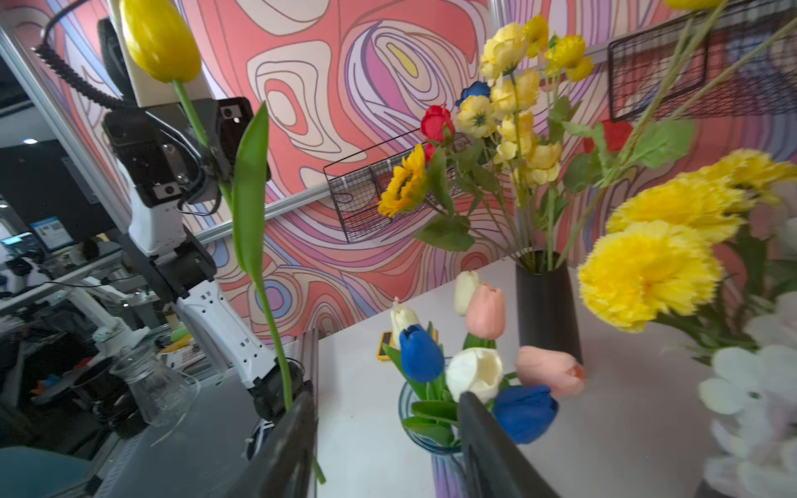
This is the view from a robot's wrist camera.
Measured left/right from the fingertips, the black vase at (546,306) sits 0.252 meters to the right.
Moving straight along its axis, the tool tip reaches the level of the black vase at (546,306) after 0.295 meters.
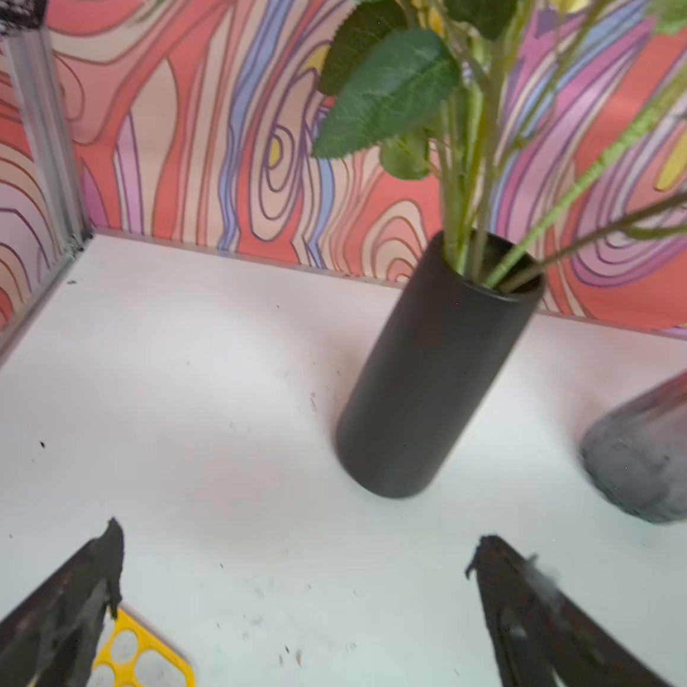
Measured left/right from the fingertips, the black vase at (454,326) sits 0.095 meters to the right.
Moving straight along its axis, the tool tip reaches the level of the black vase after 0.150 meters.
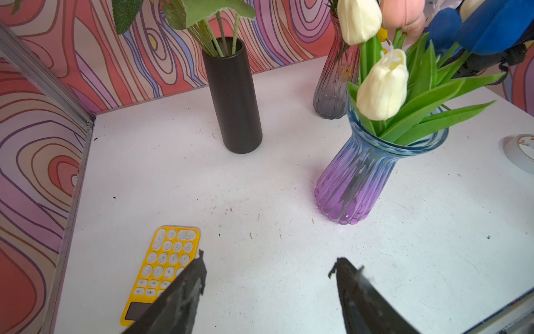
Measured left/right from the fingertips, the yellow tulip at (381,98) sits 0.080 meters to the right.
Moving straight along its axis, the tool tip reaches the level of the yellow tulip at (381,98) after 0.076 meters.
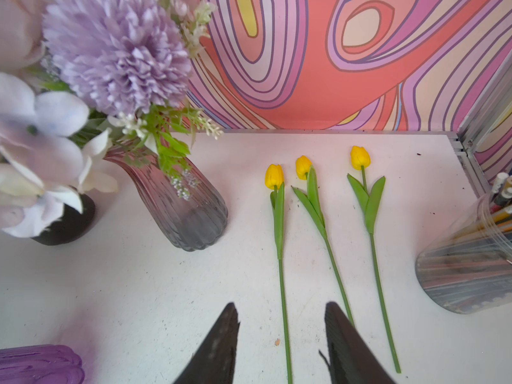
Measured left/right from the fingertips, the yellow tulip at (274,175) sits 0.014 meters to the left.
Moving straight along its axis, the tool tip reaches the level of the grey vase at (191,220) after 0.194 meters.
